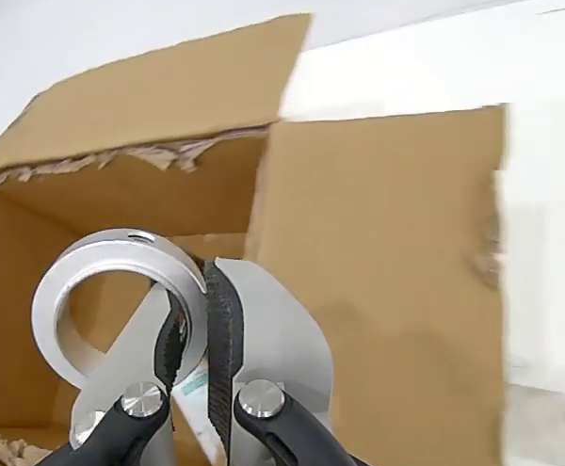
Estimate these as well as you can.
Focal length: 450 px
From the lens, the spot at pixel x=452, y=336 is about 8.1 inches away.
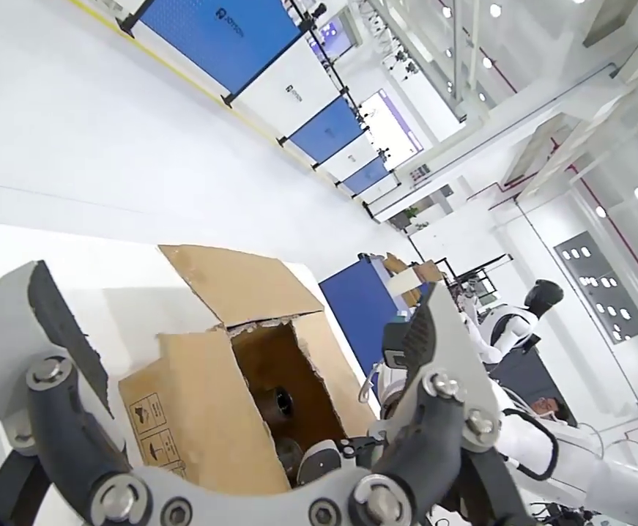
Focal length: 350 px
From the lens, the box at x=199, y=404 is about 11.9 inches away.
